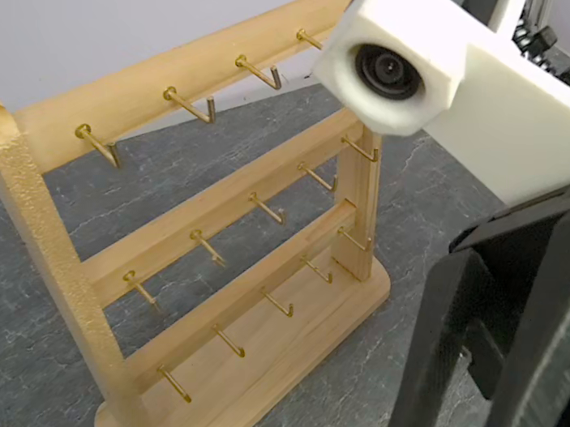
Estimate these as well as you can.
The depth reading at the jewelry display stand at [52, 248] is 0.27 m.
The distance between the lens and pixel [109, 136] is 0.27 m.
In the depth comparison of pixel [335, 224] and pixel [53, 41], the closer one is pixel [335, 224].
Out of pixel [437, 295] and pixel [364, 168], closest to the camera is pixel [437, 295].
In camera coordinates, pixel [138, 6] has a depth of 0.63 m.
